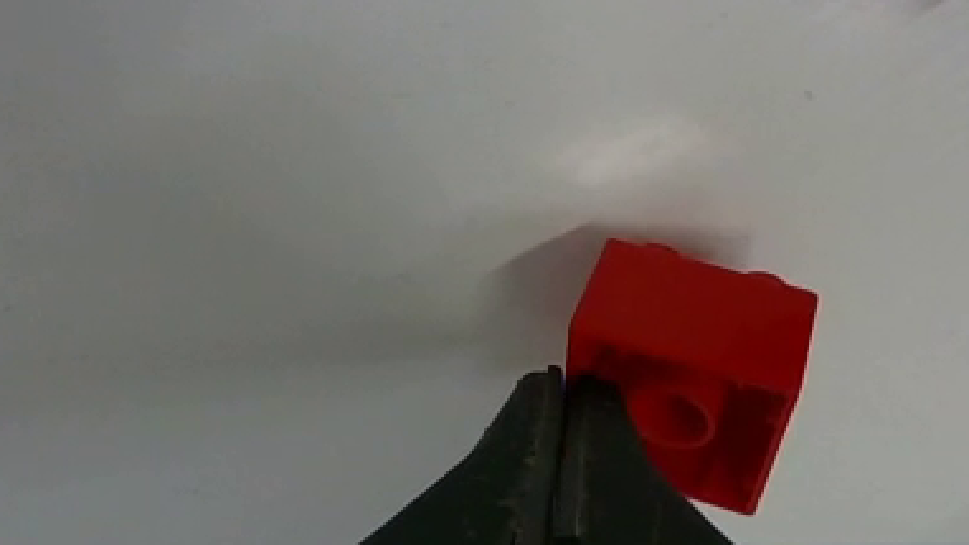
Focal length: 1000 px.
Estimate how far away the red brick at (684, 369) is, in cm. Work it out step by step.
Actual size ≈ 3.2 cm
Edges: (568, 327), (792, 409)
Size in the image = √((792 - 568)² + (409 - 327)²) = 239 px
Depth = focal length · actual size / size in the image = 1000 · 3.2 / 239 = 13.4 cm
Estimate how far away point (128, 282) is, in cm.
14.1
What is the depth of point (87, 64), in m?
0.12
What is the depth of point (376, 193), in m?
0.14
